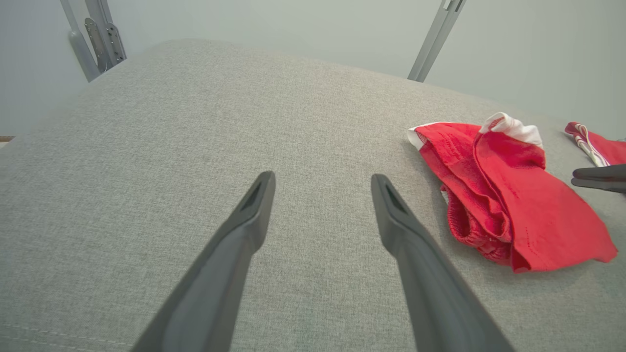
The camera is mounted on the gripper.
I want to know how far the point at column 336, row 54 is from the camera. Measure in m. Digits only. 0.710
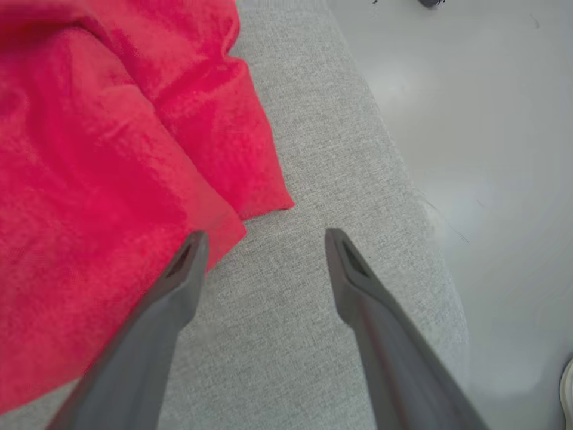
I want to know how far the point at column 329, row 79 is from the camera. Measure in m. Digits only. 0.154
